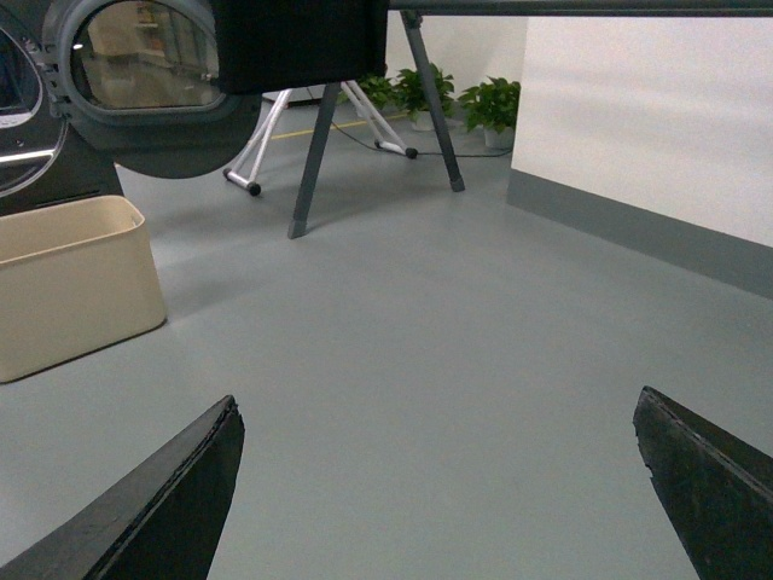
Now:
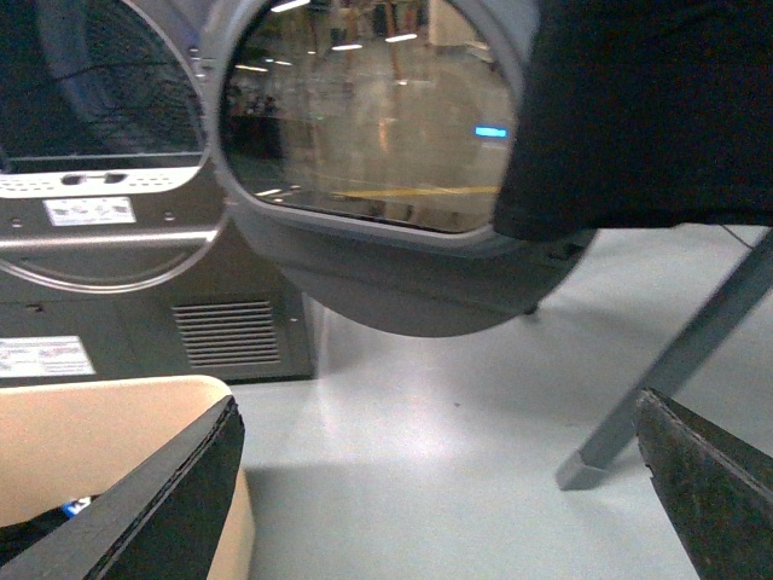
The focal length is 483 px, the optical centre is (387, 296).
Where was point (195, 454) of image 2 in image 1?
on the gripper
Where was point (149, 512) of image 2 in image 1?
on the gripper
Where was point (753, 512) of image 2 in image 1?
on the gripper
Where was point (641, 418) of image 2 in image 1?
on the gripper
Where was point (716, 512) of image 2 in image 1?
on the gripper
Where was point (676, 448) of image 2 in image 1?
on the gripper
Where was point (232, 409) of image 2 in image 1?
on the gripper
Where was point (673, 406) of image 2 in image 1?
on the gripper
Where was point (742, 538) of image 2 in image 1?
on the gripper
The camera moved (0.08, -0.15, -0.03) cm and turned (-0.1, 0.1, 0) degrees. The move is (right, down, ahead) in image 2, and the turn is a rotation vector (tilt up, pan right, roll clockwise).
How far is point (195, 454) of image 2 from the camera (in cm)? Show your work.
Match in image 1: it moves with the camera, so can't triangulate
Depth by eye ≈ 8.0 cm
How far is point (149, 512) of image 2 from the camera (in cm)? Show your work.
Match in image 1: it moves with the camera, so can't triangulate
Depth by eye ≈ 6.8 cm
